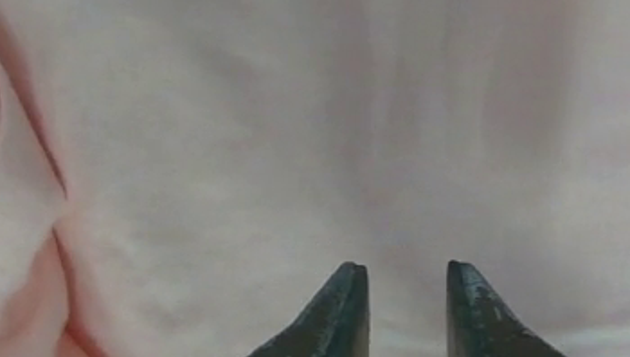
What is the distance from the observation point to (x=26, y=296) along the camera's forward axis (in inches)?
7.69

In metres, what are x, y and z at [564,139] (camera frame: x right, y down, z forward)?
(0.050, -0.008, 0.152)

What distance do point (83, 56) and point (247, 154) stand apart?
0.043 metres

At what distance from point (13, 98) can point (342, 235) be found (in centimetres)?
8.2

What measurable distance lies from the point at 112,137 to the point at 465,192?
8.2cm

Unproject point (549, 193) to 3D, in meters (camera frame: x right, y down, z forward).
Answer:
(0.049, 0.003, 0.156)

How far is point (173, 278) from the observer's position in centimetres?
19.2

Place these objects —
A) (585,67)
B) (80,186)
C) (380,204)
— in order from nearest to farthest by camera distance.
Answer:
(585,67)
(380,204)
(80,186)

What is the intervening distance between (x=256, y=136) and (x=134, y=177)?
1.30 inches

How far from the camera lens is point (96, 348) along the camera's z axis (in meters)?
0.206

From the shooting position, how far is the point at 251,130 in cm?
17.3

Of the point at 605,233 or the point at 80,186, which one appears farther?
the point at 80,186

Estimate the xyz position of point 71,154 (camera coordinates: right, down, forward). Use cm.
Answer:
(-5.6, -0.6, 18.9)

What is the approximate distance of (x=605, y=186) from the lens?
15.2 cm

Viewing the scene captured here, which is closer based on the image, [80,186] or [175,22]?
[175,22]

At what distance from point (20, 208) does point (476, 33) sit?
113 mm

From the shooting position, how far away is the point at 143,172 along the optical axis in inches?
7.28

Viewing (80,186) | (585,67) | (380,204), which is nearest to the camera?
(585,67)

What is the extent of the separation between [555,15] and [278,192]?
2.80 inches

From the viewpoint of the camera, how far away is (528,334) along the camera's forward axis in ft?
0.334

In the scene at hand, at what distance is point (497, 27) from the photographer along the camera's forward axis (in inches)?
5.89

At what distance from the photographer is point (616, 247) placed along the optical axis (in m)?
0.155
